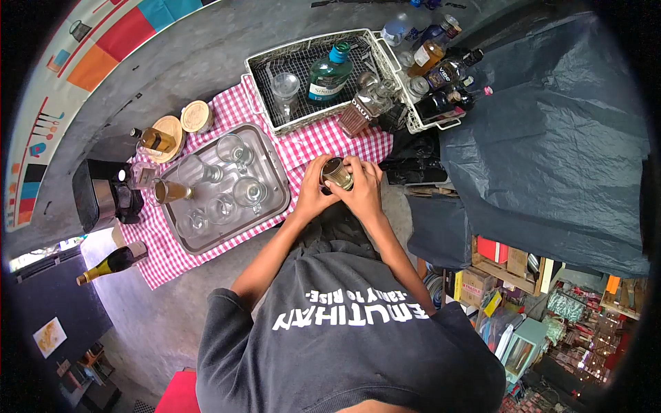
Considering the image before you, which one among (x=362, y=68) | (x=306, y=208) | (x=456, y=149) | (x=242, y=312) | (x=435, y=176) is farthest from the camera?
(x=435, y=176)

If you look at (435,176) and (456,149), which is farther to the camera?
(435,176)

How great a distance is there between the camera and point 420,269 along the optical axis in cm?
150.3

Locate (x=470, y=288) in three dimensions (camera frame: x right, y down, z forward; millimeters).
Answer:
(778, 455, 936)

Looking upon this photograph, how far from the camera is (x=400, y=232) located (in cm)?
148.2

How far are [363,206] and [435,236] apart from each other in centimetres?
90.4

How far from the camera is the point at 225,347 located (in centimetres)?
19.1

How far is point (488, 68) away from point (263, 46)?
783mm

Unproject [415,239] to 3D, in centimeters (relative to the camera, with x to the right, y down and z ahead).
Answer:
(57.2, 21.8, 134.9)

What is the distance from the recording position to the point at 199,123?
494 mm

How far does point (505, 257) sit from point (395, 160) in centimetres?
77.4

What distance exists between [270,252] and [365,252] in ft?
0.684

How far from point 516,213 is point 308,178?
2.370ft

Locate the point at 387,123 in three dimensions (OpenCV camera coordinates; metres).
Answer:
(0.175, -0.262, 0.608)

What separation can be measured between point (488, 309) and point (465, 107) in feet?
3.302

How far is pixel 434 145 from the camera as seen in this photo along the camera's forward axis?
0.853 metres

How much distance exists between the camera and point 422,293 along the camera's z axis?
380 millimetres

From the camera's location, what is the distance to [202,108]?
0.490 meters

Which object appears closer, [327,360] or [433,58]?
[327,360]

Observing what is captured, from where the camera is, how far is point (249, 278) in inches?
14.94

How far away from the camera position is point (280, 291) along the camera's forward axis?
0.322 meters

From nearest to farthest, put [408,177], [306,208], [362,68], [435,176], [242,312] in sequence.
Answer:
1. [242,312]
2. [306,208]
3. [362,68]
4. [435,176]
5. [408,177]

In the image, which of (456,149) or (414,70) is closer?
(414,70)
